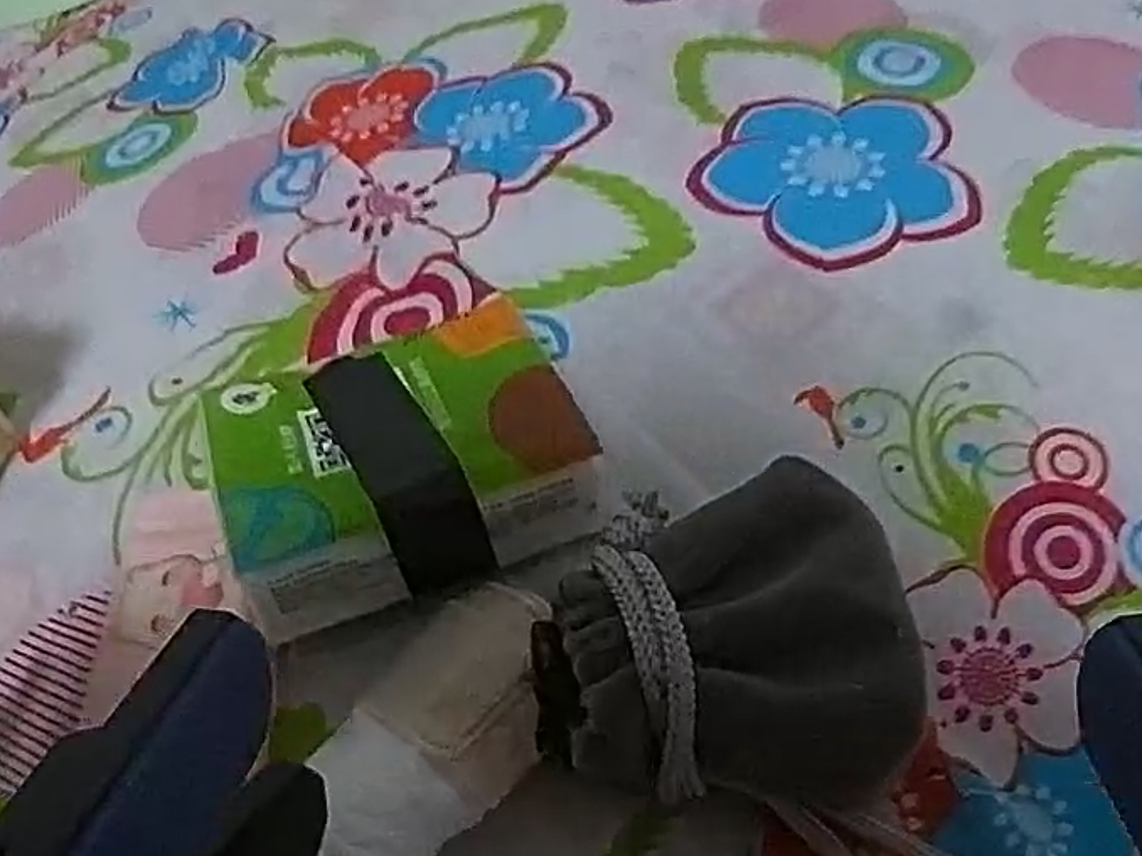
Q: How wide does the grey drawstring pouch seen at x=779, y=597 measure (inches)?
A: 2.1
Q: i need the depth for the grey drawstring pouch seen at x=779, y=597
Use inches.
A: 5.8
